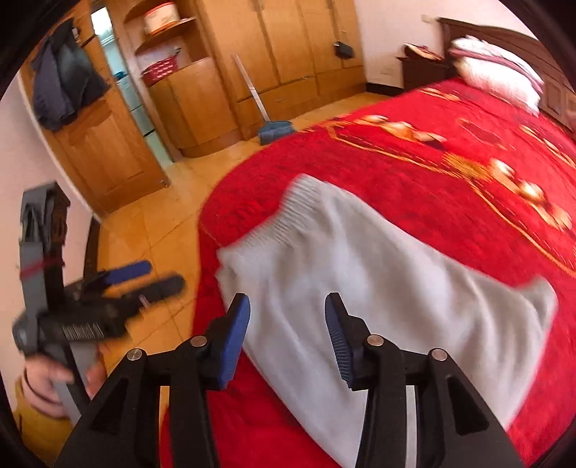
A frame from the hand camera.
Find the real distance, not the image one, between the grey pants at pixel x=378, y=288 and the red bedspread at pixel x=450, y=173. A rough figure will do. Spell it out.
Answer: Twenty-three centimetres.
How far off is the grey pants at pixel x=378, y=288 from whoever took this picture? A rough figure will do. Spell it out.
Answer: Fifteen centimetres.
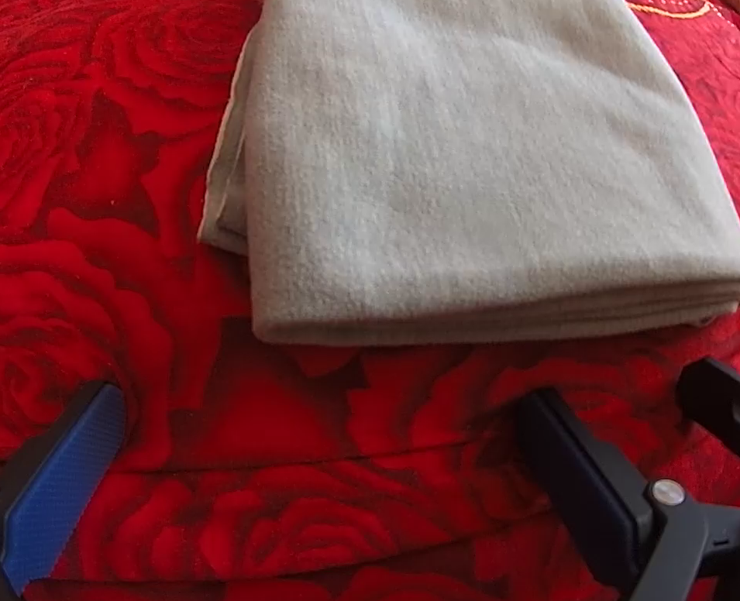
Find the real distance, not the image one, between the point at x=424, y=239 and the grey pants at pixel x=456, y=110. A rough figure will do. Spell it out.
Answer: Four centimetres.
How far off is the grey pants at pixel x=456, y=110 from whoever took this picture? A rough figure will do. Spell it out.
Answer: Ten centimetres.
